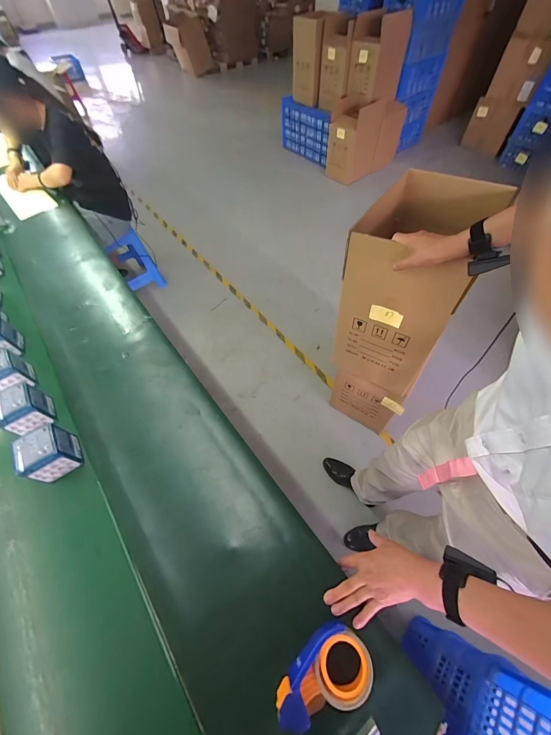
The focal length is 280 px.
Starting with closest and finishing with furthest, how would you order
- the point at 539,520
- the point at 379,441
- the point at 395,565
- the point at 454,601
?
1. the point at 539,520
2. the point at 454,601
3. the point at 395,565
4. the point at 379,441

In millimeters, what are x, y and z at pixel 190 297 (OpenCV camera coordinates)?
(-702, -577, 2292)

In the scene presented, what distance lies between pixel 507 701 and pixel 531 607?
0.485 m

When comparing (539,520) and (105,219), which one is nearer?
(539,520)

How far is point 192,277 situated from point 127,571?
2.188 meters

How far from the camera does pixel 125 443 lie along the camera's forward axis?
66.2cm

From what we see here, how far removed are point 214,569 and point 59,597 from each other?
315 millimetres

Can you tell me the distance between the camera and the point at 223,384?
1.556 m

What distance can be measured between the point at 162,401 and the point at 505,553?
0.776 m

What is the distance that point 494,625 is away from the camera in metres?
0.360

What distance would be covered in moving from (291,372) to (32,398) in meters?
1.156

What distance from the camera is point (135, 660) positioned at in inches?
20.37

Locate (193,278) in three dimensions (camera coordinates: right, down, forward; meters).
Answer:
(-0.697, -0.758, 2.381)

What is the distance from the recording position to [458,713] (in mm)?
664

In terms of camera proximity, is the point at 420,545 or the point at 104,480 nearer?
the point at 104,480

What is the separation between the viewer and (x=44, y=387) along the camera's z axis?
30.34 inches

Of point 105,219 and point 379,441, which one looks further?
point 105,219

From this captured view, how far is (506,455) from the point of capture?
0.345 m

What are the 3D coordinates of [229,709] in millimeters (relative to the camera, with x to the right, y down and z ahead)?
(-71, 530, 432)

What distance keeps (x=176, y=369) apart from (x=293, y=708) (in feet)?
2.217

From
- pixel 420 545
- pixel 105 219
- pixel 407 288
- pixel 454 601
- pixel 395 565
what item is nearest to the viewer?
pixel 454 601

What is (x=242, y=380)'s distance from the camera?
1576 millimetres

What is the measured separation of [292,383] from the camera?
1.562 metres
